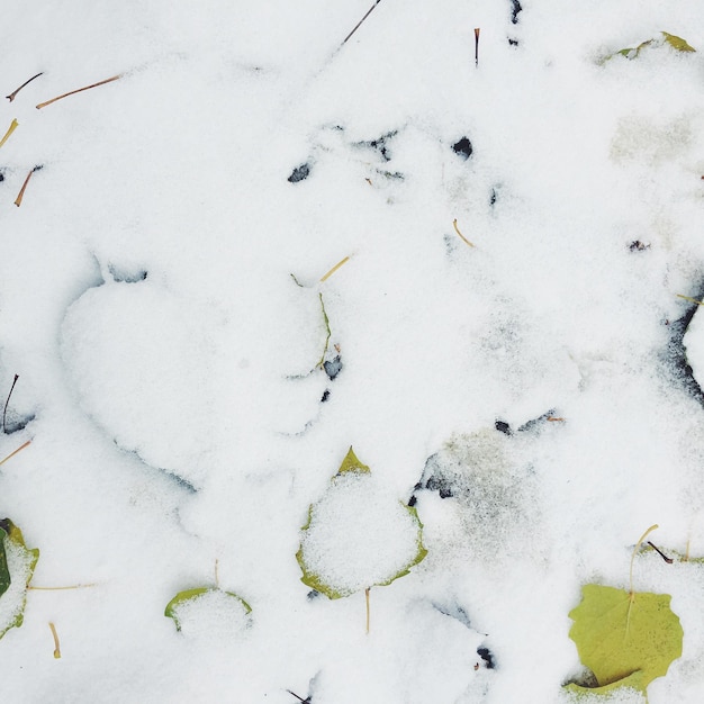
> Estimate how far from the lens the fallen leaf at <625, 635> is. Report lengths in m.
0.455 m.
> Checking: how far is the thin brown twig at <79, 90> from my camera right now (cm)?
Depth: 45.6 cm.
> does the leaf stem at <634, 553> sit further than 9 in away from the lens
yep
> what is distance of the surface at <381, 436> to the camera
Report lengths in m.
The depth is 0.462 m.
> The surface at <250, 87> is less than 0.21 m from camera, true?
nope
